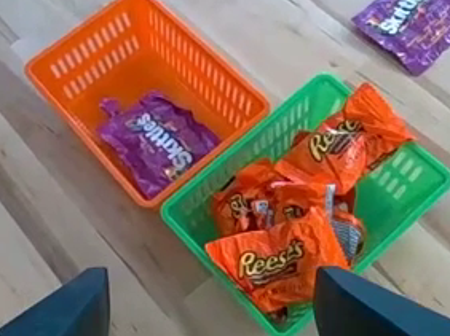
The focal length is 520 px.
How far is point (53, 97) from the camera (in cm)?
37.5
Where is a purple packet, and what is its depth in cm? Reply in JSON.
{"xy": [160, 137], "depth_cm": 39.1}
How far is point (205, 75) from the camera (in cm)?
39.0
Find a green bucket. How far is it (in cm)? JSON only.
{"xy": [399, 196], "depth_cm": 36.5}
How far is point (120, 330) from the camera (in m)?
0.365
